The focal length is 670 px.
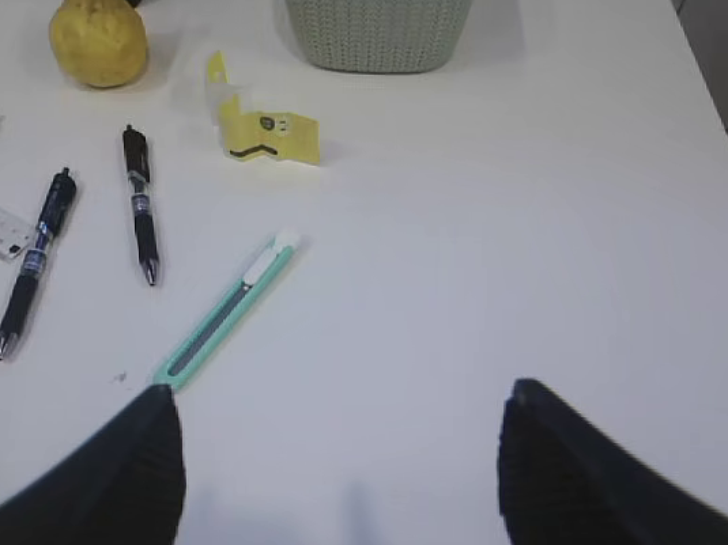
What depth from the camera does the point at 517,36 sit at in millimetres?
573

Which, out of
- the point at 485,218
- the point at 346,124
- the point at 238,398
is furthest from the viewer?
the point at 346,124

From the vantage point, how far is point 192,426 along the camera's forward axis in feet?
1.14

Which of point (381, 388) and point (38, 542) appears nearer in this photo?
point (38, 542)

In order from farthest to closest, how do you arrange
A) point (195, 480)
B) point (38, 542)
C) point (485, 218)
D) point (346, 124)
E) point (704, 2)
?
point (704, 2)
point (346, 124)
point (485, 218)
point (195, 480)
point (38, 542)

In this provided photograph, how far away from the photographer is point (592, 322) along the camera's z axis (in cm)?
39.9

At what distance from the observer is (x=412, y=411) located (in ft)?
1.18

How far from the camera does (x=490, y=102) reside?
520 millimetres

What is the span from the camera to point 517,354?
1.260 ft

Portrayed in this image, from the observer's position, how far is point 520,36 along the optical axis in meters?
0.57

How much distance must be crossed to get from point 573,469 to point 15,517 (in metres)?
0.07

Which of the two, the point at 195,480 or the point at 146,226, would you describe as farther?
the point at 146,226

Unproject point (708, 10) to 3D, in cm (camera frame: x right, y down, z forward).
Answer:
(61.3, -46.9, 121.1)

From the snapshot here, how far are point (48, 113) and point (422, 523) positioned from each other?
39.5 cm

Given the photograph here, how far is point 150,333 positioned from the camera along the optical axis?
382 mm

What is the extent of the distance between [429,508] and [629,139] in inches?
12.56

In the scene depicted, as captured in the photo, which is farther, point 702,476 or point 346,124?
point 346,124

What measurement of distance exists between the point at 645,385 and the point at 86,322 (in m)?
0.32

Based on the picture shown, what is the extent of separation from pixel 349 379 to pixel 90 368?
143 millimetres

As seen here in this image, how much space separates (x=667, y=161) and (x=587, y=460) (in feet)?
1.48

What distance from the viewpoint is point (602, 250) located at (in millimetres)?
433

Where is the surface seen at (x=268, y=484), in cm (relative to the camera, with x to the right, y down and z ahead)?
(-4.7, 10.5, 33.2)

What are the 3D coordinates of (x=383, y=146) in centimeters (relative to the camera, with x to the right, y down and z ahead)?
(1.4, -9.3, 48.7)
